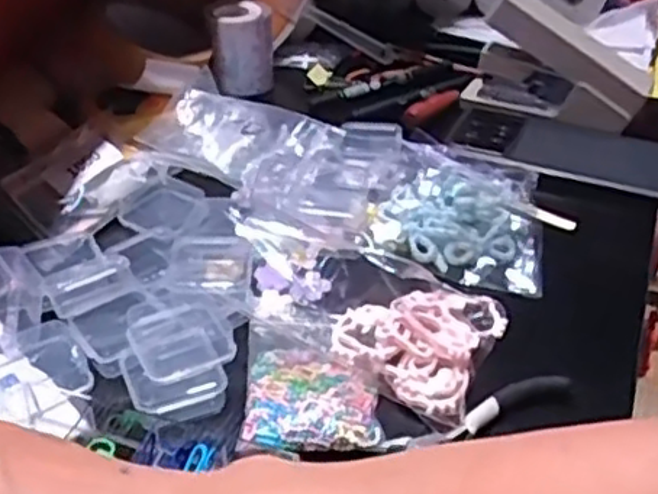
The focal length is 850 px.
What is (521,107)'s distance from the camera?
0.640 meters

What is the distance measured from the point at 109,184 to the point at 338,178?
0.147 metres

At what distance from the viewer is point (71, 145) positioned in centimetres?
56.6

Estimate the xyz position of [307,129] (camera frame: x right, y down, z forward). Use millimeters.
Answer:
(-14, -81, 583)

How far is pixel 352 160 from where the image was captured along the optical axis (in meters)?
0.577

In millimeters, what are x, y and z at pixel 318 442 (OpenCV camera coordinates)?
(-5, 90, 388)

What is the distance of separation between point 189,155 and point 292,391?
0.723 ft

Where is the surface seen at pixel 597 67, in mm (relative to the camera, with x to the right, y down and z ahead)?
(191, -128, 605)

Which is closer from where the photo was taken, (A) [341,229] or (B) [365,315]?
(B) [365,315]

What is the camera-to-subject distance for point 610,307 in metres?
0.534

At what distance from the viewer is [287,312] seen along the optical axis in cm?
46.7

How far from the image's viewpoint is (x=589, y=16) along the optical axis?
740mm

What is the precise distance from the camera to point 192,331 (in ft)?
1.423

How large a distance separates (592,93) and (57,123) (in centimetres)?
37.4

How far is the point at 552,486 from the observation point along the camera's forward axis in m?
0.280

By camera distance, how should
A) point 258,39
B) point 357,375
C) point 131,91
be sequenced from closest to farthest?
point 357,375 < point 131,91 < point 258,39

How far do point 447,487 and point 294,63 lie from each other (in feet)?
1.662

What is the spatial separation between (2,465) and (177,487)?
52 mm

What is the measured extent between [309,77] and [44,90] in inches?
8.44

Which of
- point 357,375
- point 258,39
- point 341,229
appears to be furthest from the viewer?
point 258,39

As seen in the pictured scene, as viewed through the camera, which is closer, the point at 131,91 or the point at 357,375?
the point at 357,375

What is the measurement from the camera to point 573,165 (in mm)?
576
